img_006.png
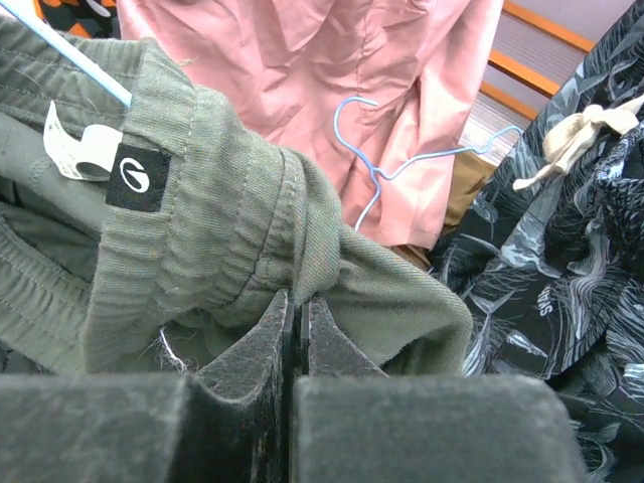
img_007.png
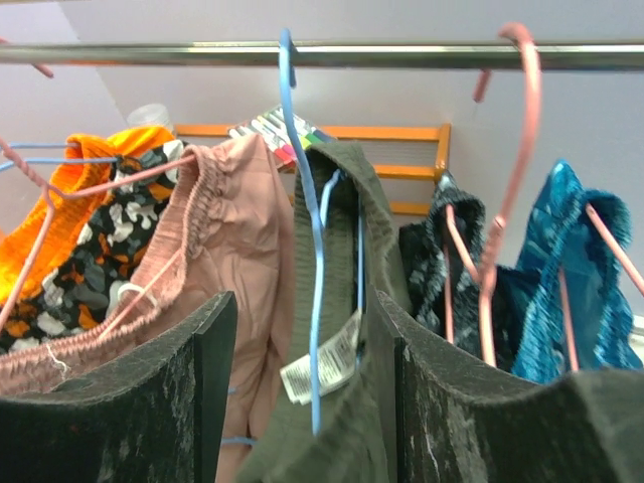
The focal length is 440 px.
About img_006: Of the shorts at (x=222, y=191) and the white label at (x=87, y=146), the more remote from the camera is the white label.
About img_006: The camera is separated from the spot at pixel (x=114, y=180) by 5.0 inches.
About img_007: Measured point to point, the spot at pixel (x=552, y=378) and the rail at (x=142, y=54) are 11.8 inches apart.
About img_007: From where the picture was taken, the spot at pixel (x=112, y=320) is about 14.1 inches away.
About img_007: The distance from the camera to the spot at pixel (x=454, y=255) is 12.1 inches.
